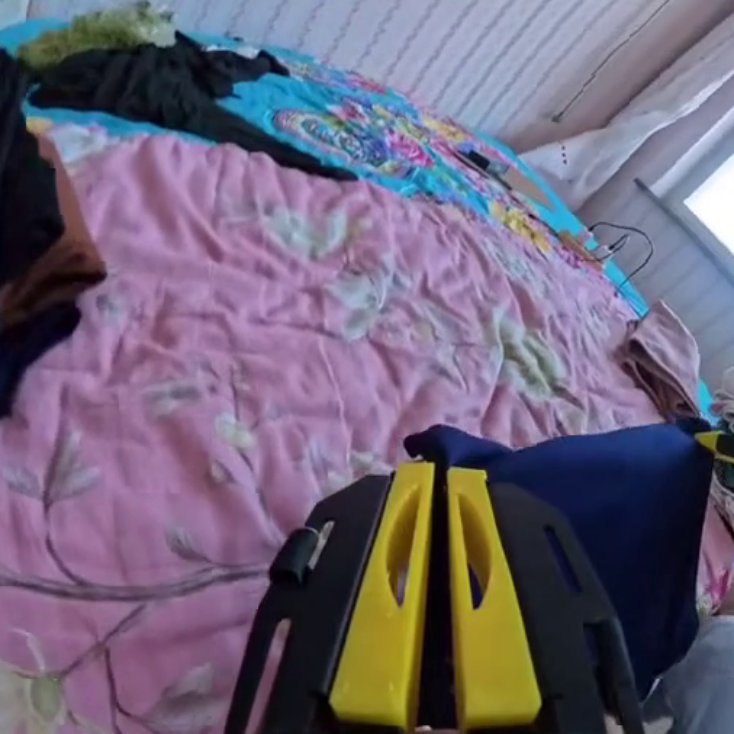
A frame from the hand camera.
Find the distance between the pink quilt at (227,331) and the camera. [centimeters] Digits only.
35.8
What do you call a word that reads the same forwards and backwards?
A palindrome
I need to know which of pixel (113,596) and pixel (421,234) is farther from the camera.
pixel (421,234)
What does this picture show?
A black and yellow gripper is in front of a navy cloth on a bed with pink floral bedding, with other fabrics and clothes lying around.
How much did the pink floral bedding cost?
Can't tell from the photo.
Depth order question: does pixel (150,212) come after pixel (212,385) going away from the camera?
Yes
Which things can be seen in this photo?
Gripper, floral bedding, folded fabrics, dark clothes, cable, curtain, window
